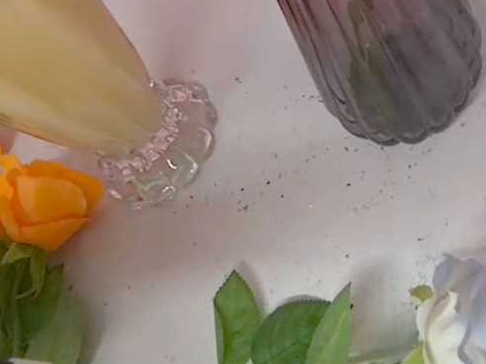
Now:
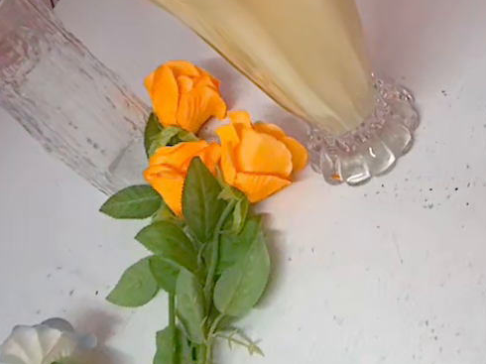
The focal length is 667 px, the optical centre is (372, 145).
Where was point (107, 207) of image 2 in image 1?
out of view
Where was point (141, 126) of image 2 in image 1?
out of view
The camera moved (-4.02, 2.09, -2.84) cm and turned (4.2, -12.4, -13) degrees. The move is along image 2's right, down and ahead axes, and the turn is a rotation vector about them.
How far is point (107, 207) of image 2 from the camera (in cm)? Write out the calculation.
Same point in image 1: out of view, so can't triangulate
Depth ≈ 56.6 cm
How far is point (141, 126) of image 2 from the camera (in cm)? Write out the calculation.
Same point in image 1: out of view, so can't triangulate
Depth ≈ 58.4 cm
